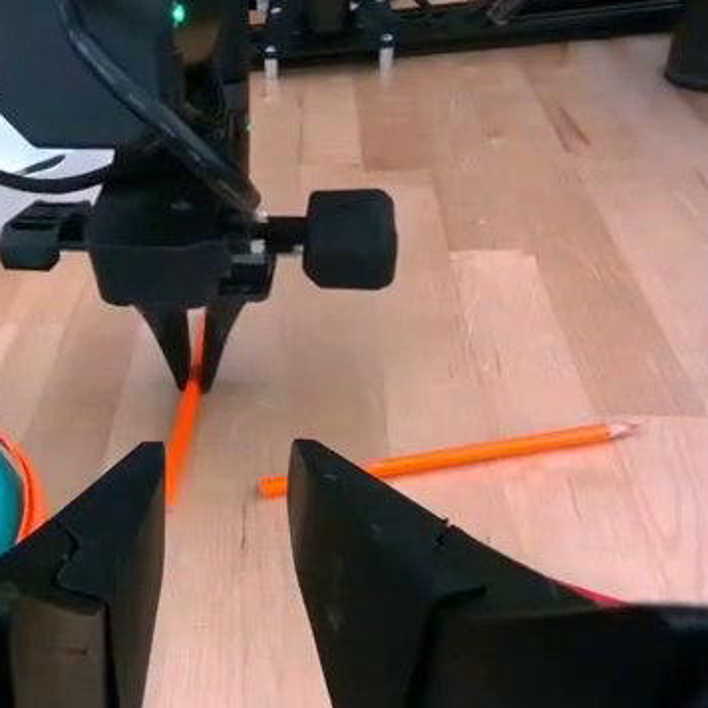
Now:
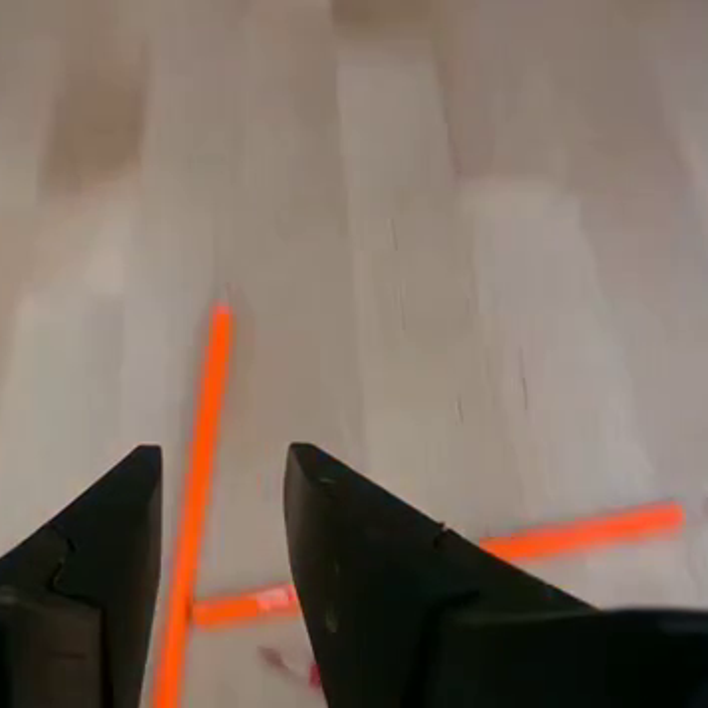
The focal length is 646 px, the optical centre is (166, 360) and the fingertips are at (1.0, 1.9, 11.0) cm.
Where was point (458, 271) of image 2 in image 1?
[450, 302]
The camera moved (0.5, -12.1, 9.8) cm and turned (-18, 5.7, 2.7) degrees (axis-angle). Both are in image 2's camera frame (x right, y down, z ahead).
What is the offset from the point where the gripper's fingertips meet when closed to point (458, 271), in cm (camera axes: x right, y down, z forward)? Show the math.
Match in image 1: (450, 302)
Lens distortion: small
Corrected for the turn = (450, 302) rotated by (18, -5.7, -2.7) degrees = (388, 78)
Parallax in y = 78 − 271 = -193 px
Pixels from centre = 78 − 360 = -282 px
Depth = (focal length × move down − pixels from centre × move ahead) / parallax = (646 × (-12.1) − (-282) × 9.8) / (-193) = (-7816.6 − (-2763.6)) / (-193) = -5053 / (-193) = 26.2 cm
Right of the camera = (x − centre x) × depth / focal length = (458 − 166) × 26.2 / 646 = 11.8 cm
Down from the camera = (y − centre y) × depth / focal length = (271 − 360) × 26.2 / 646 = -3.6 cm
Offset = (right, down, depth) − fingertips = (11.8, -3.6, 26.2) − (1.0, 1.9, 11.0) = (10.8, -5.5, 15.2) cm
Between the fingers? no
